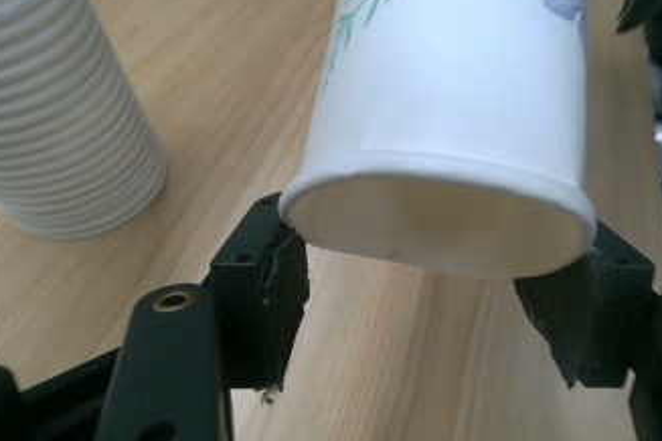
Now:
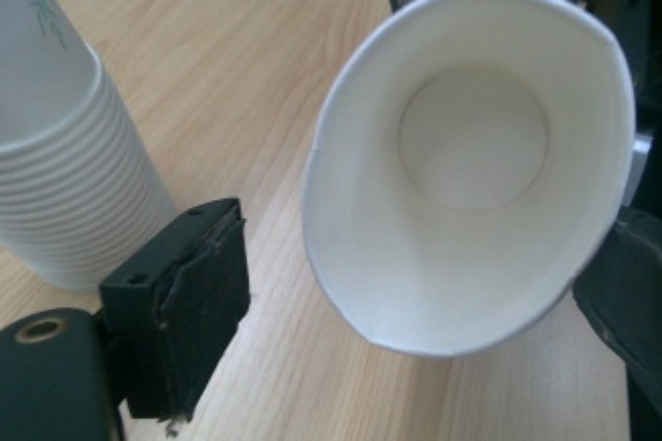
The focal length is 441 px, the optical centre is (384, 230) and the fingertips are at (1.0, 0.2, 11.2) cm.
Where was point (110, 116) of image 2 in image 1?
[73, 16]
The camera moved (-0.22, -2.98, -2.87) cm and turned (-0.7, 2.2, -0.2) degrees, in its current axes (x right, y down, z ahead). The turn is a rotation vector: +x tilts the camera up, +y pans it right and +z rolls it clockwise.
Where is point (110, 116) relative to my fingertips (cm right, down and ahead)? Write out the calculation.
Same point in image 1: (73, 16)
Lens distortion: small
Without the rotation = (73, 16) rotated by (0.7, -2.2, 0.2) degrees = (46, 2)
Shift in y = 2 − 116 = -114 px
Pixels from centre = 2 − 230 = -228 px
Depth = (focal length × move down − pixels from centre × move ahead) / shift = (441 × (-2.98) − (-228) × (-2.87)) / (-114) = (-1314.18 − 654.36) / (-114) = -1968.54 / (-114) = 17.3 cm
Right of the camera = (x − centre x) × depth / focal length = (110 − 384) × 17.3 / 441 = -10.7 cm
Down from the camera = (y − centre y) × depth / focal length = (116 − 230) × 17.3 / 441 = -4.5 cm
From the fingertips = (right, down, depth) − fingertips = (-10.7, -4.5, 17.3) − (1.0, 0.2, 11.2) = (-11.7, -4.7, 6.1) cm
Between the fingers? no
